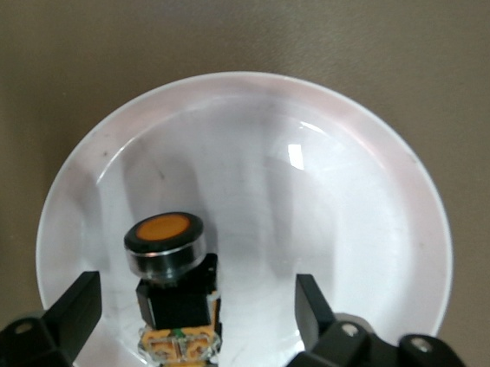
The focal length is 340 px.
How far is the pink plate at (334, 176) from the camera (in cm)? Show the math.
Actual size ≈ 17.5 cm
Opposite edges: (41, 219), (447, 219)
Size in pixels = 447 − 41 = 406 px
Distance from the camera = focal length × actual size ÷ size in pixels = 340 × 17.5 ÷ 406 = 14.7 cm
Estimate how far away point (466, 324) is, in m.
0.17
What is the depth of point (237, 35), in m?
0.14
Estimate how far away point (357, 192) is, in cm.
15.3
